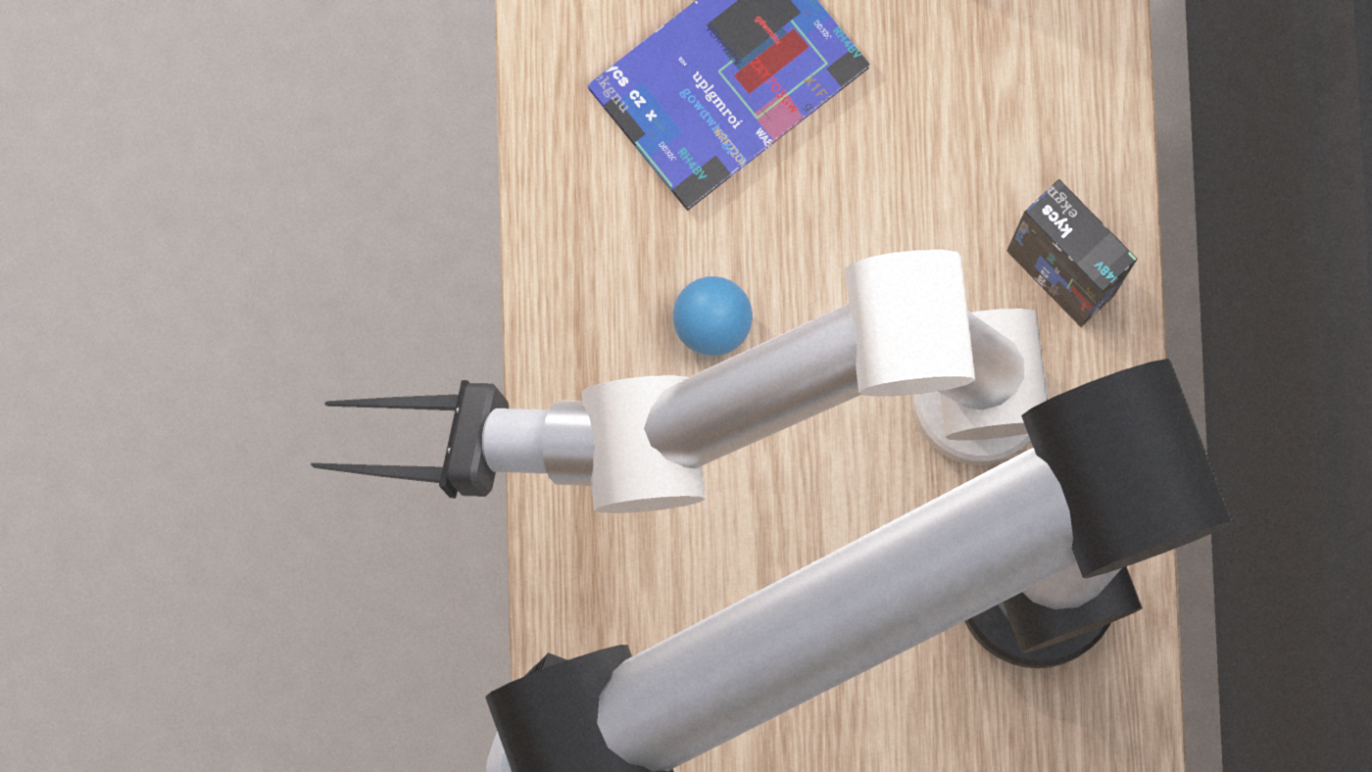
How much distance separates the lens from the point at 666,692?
264.7 centimetres

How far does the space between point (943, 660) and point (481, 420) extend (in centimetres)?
48.4

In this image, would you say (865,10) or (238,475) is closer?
(865,10)

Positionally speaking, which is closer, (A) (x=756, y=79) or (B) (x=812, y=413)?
(B) (x=812, y=413)

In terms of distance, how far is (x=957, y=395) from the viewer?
312.8 centimetres

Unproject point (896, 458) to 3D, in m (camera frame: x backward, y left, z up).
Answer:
(-3.400, -0.175, -0.060)

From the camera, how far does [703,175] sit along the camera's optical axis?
341.9 cm

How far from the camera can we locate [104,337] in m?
4.22

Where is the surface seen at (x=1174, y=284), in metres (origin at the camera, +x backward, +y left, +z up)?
(-4.237, -0.508, 0.105)

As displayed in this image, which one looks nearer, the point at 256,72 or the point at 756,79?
the point at 756,79

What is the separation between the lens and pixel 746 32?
343.7cm

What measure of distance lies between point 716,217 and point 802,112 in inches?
4.50

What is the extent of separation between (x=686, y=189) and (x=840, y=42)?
181 mm

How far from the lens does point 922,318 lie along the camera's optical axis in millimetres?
2927

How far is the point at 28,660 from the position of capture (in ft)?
13.70

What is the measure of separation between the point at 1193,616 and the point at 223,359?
1.03 m

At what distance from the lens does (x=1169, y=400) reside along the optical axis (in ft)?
8.32
